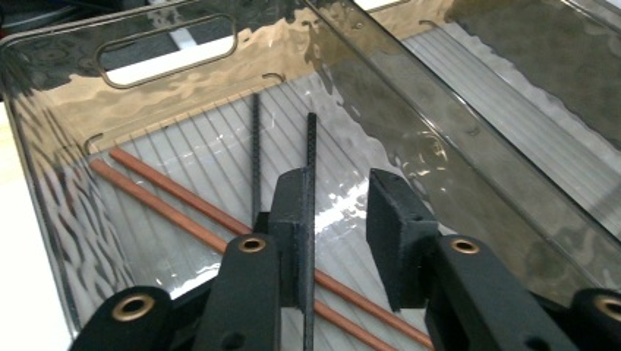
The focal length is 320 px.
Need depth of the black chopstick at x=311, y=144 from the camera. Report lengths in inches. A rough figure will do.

I'd estimate 9 inches.

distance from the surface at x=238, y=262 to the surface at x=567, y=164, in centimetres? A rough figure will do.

Roughly 28 centimetres in a straight line.

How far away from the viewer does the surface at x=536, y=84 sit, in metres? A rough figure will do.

Its depth is about 0.27 metres.

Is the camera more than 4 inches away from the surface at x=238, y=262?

No.

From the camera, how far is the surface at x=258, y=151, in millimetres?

It's about 217 millimetres away.

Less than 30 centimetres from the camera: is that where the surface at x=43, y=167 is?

Yes.

